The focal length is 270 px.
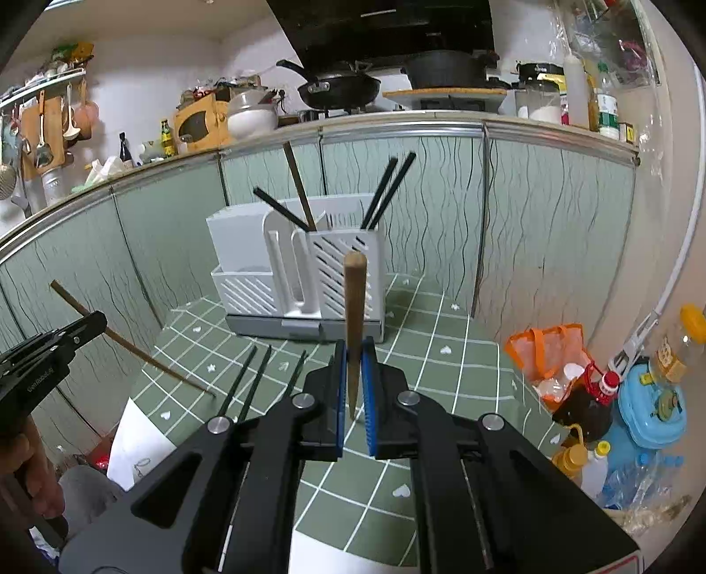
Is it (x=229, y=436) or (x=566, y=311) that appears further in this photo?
(x=566, y=311)

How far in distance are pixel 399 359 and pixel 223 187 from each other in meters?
0.941

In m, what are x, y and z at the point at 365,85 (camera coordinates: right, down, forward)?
(0.048, -0.731, 0.792)

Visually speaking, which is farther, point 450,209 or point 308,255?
point 450,209

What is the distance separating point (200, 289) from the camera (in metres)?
0.910

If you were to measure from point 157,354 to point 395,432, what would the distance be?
44.9 cm

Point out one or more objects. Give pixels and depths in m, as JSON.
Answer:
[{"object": "white utensil rack", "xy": [300, 269], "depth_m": 0.326}, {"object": "green checked bench", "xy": [442, 376], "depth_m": 0.307}]

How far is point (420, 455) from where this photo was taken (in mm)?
59

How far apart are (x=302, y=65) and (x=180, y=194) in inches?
37.25

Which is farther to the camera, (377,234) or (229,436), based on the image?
(377,234)

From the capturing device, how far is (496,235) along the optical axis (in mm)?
613

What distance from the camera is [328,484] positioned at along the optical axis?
20.3 cm

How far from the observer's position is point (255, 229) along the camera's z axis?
326 millimetres

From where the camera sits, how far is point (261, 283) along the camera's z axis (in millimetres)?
346

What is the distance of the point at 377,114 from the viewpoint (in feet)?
1.968

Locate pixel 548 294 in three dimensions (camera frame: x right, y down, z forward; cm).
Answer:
(54.3, 2.3, 61.4)

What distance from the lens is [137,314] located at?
0.667 m

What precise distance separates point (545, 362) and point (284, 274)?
624mm
